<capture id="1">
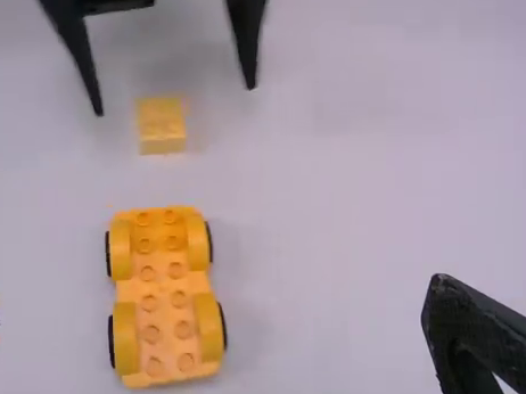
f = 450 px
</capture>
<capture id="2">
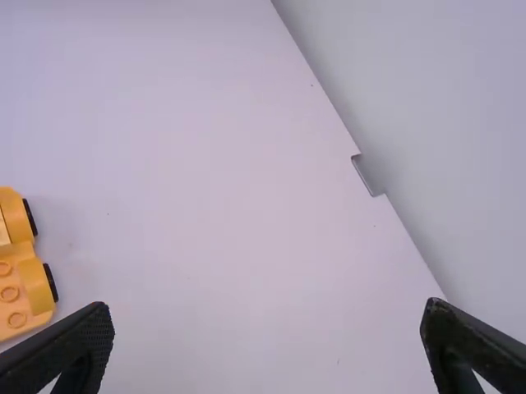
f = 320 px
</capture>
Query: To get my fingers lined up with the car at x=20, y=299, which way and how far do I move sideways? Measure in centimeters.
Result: Left: 14.6 centimetres.
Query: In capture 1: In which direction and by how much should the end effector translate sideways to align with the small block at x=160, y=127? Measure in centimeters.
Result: Left: 3.1 centimetres.
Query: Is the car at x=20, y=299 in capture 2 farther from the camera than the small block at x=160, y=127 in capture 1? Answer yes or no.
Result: No.
